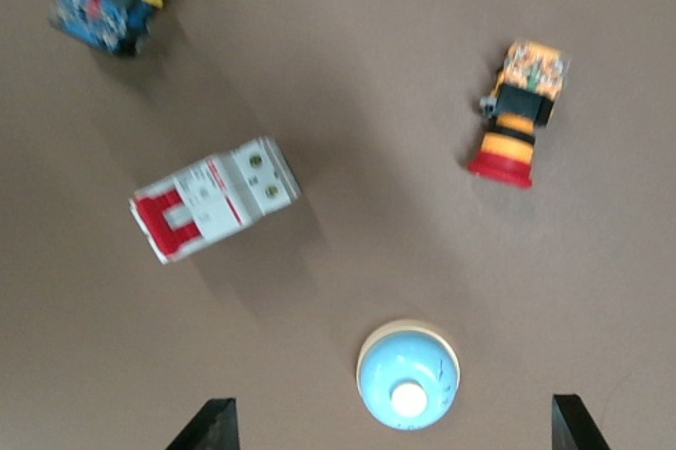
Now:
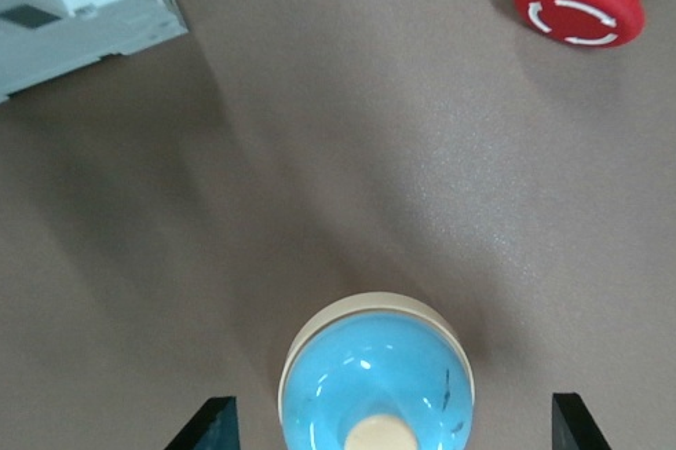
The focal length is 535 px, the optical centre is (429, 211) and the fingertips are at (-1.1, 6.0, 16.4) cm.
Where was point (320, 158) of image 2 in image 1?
[372, 252]
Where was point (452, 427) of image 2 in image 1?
[444, 388]
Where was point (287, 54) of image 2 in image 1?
[352, 200]
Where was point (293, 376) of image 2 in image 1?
[365, 365]
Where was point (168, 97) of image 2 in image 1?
[293, 226]
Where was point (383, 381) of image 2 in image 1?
[408, 367]
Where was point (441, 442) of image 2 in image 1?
[439, 396]
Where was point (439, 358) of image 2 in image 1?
[437, 353]
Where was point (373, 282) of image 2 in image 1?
[402, 314]
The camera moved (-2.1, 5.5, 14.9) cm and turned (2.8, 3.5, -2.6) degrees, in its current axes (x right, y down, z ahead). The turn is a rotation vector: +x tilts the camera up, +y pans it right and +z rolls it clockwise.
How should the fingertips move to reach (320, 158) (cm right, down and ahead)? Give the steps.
Same point in image 1: (372, 252)
Lens distortion: small
With the camera's turn undone = (372, 252) rotated by (-2.8, -3.5, 2.6) degrees = (336, 275)
Disparity in y = 275 - 158 = 117 px
Pixels from centre = 275 - 211 = 64 px
Depth = (focal length · move down - pixels from centre · move ahead) / disparity = (535 · 5.5 - 64 · 14.9) / 117 = (2942.5 - 953.6) / 117 = 1988.9 / 117 = 17.0 cm
Right of the camera = (x - centre x) · depth / focal length = (320 - 429) · 17.0 / 535 = -3.5 cm
Down from the camera = (y - centre y) · depth / focal length = (158 - 211) · 17.0 / 535 = -1.7 cm
From the fingertips = (right, down, depth) - fingertips = (-3.5, -1.7, 17.0) - (-1.1, 6.0, 16.4) = (-2.4, -7.7, 0.6) cm
Is that point where the fingertips would close? no
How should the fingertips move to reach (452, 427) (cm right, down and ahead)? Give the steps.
Same point in image 1: (444, 388)
Lens distortion: small
With the camera's turn undone = (444, 388) rotated by (-2.8, -3.5, 2.6) degrees = (402, 417)
Disparity in x = 402 - 452 = -50 px
Pixels from centre = 402 - 429 = -27 px
Depth = (focal length · move right - pixels from centre · move ahead) / disparity = (535 · (-2.1) - (-27) · 14.9) / (-50) = (-1123.5 - (-402.3)) / (-50) = -721.2 / (-50) = 14.4 cm
Right of the camera = (x - centre x) · depth / focal length = (452 - 429) · 14.4 / 535 = 0.6 cm
Down from the camera = (y - centre y) · depth / focal length = (427 - 211) · 14.4 / 535 = 5.8 cm
From the fingertips = (right, down, depth) - fingertips = (0.6, 5.8, 14.4) - (-1.1, 6.0, 16.4) = (1.7, -0.2, -2.0) cm
Is that point where the fingertips would close? yes
